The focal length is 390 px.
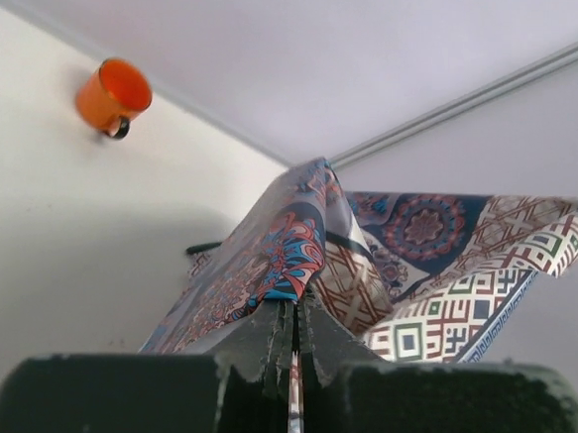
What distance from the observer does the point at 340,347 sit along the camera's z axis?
67 mm

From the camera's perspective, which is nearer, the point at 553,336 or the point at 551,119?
the point at 553,336

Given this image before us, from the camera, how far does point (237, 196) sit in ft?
2.828

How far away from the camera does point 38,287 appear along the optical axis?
497mm

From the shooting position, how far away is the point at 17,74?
0.558 metres

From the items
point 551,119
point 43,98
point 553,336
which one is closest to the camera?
point 43,98

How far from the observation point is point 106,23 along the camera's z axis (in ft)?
2.115

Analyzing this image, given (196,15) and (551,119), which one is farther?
(551,119)

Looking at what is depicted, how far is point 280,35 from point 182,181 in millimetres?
323

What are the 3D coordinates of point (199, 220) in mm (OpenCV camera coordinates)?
(-172, 8, 752)

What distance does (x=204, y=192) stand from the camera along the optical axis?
30.87 inches

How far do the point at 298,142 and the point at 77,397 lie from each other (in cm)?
99.8

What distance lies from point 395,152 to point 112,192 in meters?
0.627

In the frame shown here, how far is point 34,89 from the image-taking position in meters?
0.571

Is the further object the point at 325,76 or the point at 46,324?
the point at 325,76

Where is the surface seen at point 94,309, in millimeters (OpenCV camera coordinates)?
(-274, 131, 543)

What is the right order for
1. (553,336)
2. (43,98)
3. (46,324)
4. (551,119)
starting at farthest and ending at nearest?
1. (551,119)
2. (553,336)
3. (43,98)
4. (46,324)

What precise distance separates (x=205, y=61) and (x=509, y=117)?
61.6 cm

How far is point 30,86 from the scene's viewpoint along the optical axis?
0.567m

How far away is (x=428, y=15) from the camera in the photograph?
2.211 ft

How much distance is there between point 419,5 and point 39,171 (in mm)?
653

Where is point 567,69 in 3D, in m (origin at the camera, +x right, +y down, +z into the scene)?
(0.539, -0.284, 0.745)

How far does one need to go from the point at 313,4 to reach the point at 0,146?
0.513m
